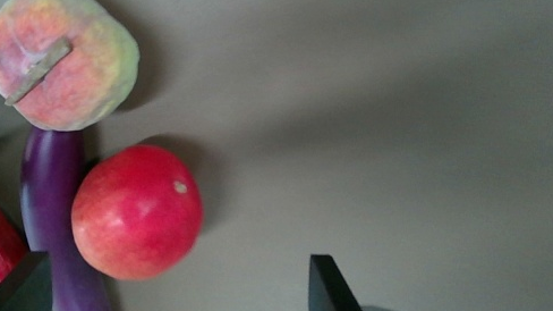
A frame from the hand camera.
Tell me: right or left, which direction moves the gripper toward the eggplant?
left
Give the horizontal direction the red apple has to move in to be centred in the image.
right
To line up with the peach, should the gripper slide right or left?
left
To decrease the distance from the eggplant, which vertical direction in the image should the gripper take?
down
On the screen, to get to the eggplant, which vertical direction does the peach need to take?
down
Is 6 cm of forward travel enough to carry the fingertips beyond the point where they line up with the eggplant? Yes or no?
no
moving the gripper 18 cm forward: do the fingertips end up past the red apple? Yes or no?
yes
